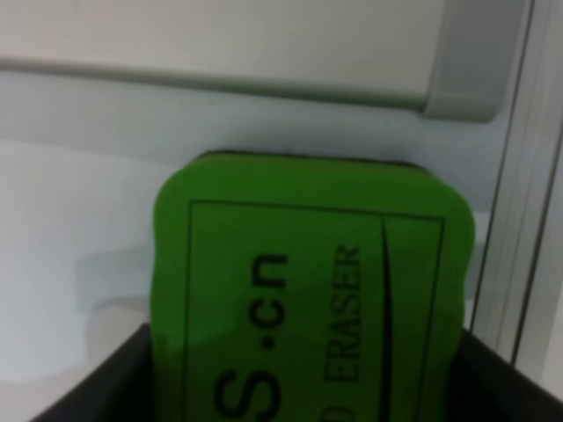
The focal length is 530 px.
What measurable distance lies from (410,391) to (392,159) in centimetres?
4.1

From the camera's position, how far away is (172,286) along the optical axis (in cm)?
8.6

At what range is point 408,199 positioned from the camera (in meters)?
0.082

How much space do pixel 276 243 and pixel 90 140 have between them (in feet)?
0.135

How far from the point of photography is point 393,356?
0.088m

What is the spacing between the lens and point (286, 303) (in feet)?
0.283

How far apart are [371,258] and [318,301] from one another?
0.011 m

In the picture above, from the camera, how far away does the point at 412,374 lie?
8.9 centimetres

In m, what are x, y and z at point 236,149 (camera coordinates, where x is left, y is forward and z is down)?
(0.008, 0.098, -0.012)

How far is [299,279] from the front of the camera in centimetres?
8.5

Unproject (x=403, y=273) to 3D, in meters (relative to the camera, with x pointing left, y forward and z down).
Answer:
(-0.020, 0.085, 0.009)

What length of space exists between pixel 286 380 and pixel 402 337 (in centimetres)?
2.1

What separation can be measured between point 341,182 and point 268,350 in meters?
0.031

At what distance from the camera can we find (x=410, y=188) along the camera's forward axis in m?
0.082

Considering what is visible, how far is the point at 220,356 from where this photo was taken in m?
0.089

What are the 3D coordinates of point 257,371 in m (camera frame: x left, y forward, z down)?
(0.004, 0.089, 0.026)

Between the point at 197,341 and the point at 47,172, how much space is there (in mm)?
43

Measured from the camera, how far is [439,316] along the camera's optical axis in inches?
3.40
